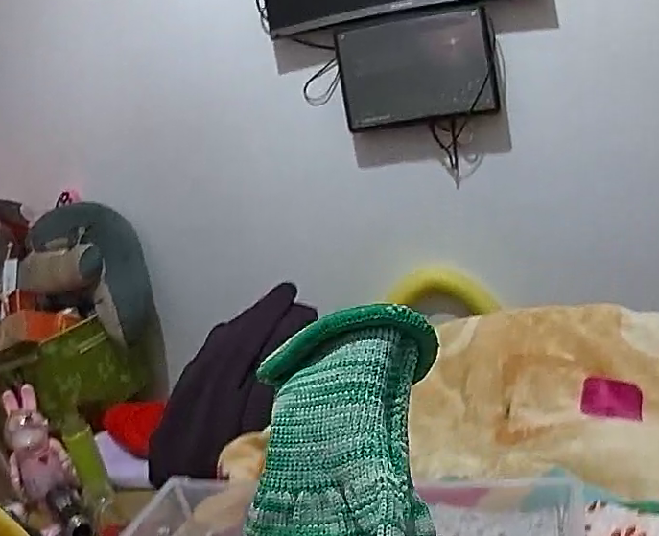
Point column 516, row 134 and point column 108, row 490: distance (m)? 1.27 metres
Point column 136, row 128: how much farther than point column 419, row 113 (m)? 0.34 metres
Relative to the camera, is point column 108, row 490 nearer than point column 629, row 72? yes
